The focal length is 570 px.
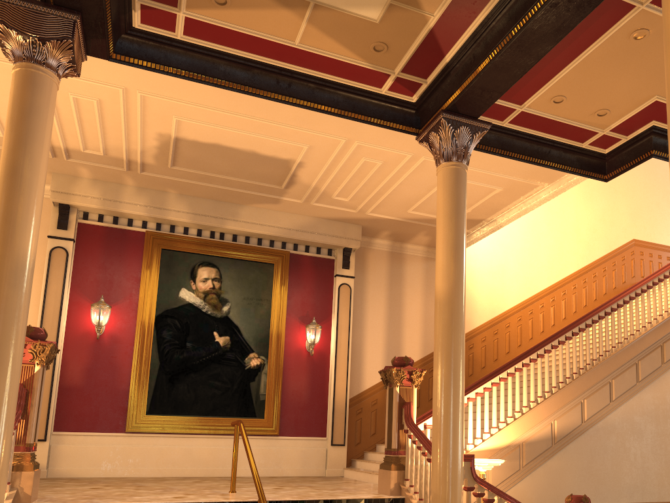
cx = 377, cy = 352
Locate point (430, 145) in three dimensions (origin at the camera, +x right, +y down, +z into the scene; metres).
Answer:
(0.57, -2.47, 6.77)

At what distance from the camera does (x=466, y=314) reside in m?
12.4

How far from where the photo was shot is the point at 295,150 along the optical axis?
823 centimetres

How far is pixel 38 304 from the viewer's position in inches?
367

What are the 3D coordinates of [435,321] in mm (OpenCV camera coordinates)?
(621, -357, 6405)

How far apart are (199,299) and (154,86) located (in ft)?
13.1

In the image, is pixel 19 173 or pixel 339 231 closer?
pixel 19 173

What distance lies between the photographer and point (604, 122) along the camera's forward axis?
714 centimetres

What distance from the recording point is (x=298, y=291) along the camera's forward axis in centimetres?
1079

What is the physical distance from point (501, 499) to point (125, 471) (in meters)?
6.22

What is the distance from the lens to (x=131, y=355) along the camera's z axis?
9.53 meters

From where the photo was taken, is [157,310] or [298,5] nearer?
[298,5]

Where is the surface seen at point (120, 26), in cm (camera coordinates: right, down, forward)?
(-256, -317, 553)

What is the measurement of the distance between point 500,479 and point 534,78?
5.02 meters

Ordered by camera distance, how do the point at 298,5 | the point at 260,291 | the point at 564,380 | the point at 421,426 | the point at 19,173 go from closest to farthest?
1. the point at 19,173
2. the point at 298,5
3. the point at 421,426
4. the point at 564,380
5. the point at 260,291

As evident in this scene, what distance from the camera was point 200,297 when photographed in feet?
33.0

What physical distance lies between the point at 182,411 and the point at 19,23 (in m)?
6.18

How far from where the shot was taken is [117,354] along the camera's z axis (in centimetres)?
945

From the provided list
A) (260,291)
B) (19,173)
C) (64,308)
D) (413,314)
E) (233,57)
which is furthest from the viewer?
(413,314)

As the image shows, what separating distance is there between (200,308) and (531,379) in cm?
579

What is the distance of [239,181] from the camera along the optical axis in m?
9.23

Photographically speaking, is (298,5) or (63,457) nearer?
(298,5)

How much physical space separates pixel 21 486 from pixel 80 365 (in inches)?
159
